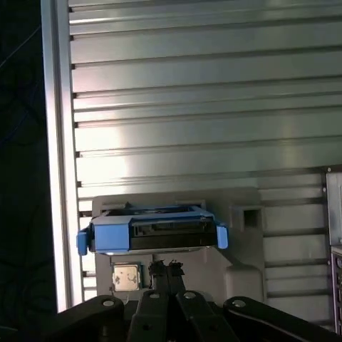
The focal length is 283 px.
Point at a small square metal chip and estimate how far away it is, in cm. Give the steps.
Position in the image: (124, 276)
Edge pixels: (112, 277), (141, 276)
Apparent size = sqrt((141 - 112)^2 + (277 - 276)^2) = 29 px
Real size: about 3.5 cm
Distance from the camera = focal length * real size / apparent size = 283 * 3.5 / 29 = 34.2 cm
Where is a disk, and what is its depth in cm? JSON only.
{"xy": [154, 234], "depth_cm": 21.6}
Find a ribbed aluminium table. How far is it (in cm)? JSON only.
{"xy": [200, 107], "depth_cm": 37.0}
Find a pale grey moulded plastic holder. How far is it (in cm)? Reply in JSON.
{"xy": [239, 250], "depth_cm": 36.1}
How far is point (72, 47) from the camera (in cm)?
37.7
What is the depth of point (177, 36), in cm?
37.2
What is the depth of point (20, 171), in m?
1.19
